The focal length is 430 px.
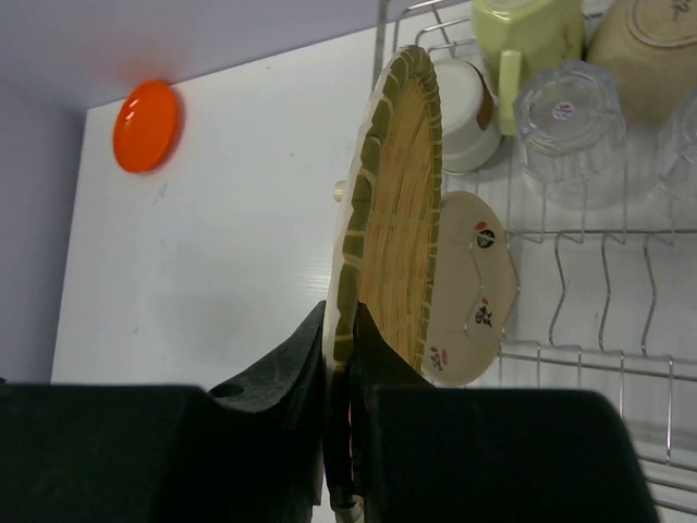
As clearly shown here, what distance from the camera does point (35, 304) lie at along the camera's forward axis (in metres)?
0.76

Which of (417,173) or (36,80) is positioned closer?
(417,173)

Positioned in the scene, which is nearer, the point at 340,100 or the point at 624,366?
the point at 624,366

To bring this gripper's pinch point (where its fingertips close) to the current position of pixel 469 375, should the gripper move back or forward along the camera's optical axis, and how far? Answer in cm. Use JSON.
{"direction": "forward", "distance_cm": 20.2}

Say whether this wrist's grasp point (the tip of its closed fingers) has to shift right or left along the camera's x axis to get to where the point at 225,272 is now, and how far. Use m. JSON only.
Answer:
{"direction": "left", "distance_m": 0.169}

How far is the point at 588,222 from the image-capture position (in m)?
0.37

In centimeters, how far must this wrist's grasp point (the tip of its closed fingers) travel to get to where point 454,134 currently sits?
22.7

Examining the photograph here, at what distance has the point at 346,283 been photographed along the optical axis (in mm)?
106

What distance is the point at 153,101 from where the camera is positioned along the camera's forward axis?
2.219 ft

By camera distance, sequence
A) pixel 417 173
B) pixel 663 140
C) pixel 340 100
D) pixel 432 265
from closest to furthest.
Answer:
pixel 417 173 → pixel 432 265 → pixel 663 140 → pixel 340 100

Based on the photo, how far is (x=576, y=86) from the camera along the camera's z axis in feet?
0.93

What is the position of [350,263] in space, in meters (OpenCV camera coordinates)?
(-0.002, 0.001, 0.107)

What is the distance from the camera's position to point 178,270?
0.62 metres

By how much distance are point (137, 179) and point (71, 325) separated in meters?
0.28

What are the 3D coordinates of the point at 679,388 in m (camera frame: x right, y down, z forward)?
(0.247, 0.099, 0.325)

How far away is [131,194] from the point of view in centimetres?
69.4

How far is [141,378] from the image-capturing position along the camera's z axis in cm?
62.7

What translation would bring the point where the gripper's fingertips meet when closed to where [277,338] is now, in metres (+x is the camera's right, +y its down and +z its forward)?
(-0.091, 0.077, 0.366)

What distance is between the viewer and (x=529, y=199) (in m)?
0.39

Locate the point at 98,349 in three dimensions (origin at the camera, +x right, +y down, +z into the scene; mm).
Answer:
(-418, 145, 685)

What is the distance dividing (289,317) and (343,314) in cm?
41.7

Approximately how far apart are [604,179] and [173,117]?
0.59 meters

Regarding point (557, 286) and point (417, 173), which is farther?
point (557, 286)

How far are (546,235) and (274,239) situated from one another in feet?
1.02

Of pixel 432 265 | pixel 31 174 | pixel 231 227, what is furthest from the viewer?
pixel 31 174

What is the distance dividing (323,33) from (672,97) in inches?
14.86

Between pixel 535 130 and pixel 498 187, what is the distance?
11.3cm
